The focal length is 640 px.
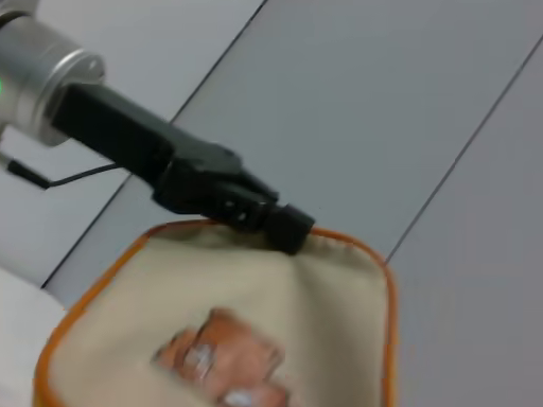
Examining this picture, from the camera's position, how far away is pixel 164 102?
97.5 cm

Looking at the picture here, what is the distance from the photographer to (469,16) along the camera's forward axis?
87.9 cm

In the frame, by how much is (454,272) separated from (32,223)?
57.4 cm

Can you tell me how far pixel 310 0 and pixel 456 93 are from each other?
0.286m

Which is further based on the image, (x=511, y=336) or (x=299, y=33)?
(x=299, y=33)

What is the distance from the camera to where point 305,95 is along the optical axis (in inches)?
36.24

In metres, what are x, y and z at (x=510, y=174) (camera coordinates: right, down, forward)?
(0.291, -0.036, 0.793)

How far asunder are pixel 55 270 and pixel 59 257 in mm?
22

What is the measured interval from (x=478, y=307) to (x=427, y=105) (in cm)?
27.1

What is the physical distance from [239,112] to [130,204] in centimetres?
21.1

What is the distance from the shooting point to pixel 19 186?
0.871 meters

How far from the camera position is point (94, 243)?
3.114 ft

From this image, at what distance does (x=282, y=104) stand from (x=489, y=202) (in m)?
0.319

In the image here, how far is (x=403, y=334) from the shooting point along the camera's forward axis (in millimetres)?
771

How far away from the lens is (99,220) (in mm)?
965

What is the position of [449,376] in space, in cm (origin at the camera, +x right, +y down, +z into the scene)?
(20.0, 19.5, 73.6)

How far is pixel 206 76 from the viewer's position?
1.006m

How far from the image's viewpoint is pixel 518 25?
2.792 ft

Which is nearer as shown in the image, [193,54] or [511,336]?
[511,336]

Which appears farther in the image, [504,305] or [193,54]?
[193,54]

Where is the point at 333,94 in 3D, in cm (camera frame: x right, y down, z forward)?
(8.7, -15.3, 90.4)
